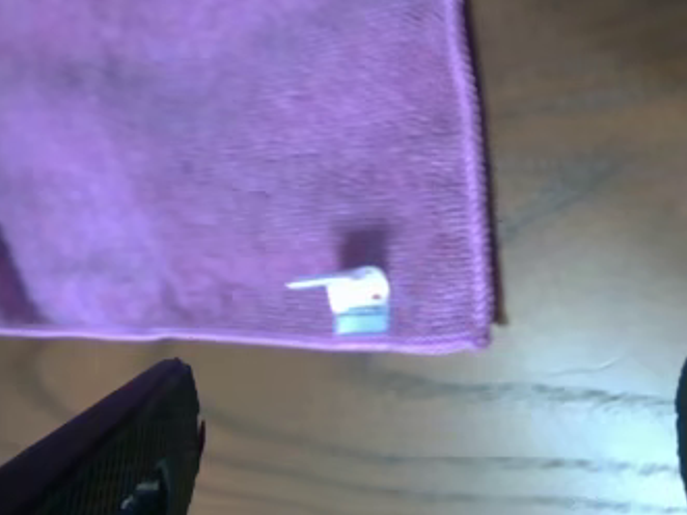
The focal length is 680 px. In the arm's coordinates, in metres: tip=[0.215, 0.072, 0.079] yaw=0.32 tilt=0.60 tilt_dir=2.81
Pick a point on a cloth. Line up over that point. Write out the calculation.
Cloth: pixel (179, 50)
Going straight down, the gripper lands at: (597, 271)
Offset right in the image ~ -0.152 m
Offset up in the image ~ 0.063 m
Image right, in the arm's axes = (cos(yaw), sin(yaw)) = (cos(0.32), sin(0.32)) = (0.949, 0.315)
Image up, in the arm's axes = (-sin(yaw), cos(yaw)) = (-0.315, 0.949)
Move = offset right * image right + offset up * image up = -0.152 * (0.949, 0.315) + 0.063 * (-0.315, 0.949) = (-0.164, 0.012) m
Goal = tip + move = (0.215, 0.072) + (-0.164, 0.012) = (0.051, 0.084) m
Length of the move = sqrt((-0.164)**2 + 0.012**2) = 0.164 m
Lined up before the move (within 0.02 m)? 0.164 >= 0.02, so no
